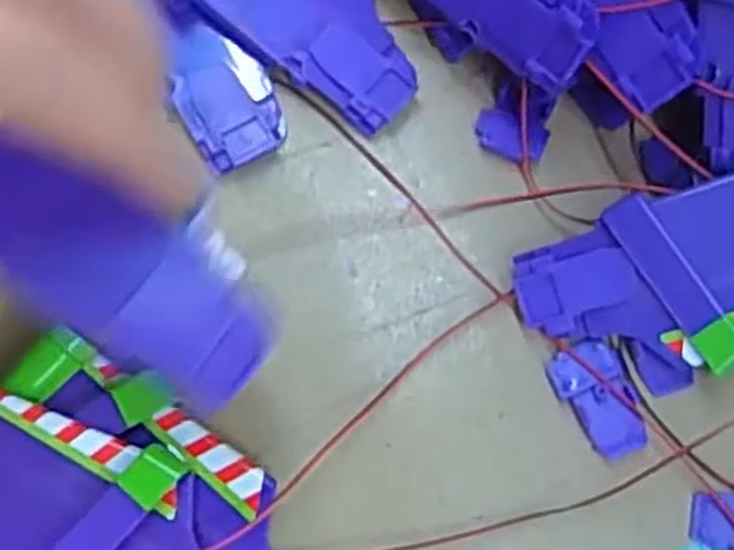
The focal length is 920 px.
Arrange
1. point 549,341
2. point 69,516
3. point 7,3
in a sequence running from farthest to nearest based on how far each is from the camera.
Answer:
point 549,341, point 69,516, point 7,3

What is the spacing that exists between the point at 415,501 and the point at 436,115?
0.313 feet

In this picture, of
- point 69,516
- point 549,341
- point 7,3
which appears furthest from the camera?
point 549,341

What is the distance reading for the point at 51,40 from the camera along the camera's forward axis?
146mm

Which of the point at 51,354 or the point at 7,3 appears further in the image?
the point at 51,354

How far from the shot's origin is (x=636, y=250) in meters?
0.20

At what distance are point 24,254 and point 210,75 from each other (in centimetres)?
7.4

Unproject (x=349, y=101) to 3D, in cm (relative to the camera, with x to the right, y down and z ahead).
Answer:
(-0.4, -4.3, 22.7)

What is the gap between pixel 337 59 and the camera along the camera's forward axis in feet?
0.75

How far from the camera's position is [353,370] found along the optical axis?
0.711ft

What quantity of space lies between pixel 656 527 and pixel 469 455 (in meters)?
0.04

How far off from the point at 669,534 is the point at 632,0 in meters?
0.12

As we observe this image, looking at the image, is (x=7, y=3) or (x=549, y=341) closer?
(x=7, y=3)

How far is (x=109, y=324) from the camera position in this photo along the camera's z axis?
0.600ft

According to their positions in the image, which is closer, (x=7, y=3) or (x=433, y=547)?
(x=7, y=3)

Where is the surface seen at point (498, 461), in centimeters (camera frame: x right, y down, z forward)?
(3.0, 4.3, 21.0)

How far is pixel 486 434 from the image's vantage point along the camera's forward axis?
0.697ft

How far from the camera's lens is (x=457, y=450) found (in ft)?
0.69

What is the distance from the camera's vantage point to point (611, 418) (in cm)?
20.9

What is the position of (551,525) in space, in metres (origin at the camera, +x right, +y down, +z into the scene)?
(0.041, 0.056, 0.204)

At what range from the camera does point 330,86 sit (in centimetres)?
22.8

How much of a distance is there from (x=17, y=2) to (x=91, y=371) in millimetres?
94
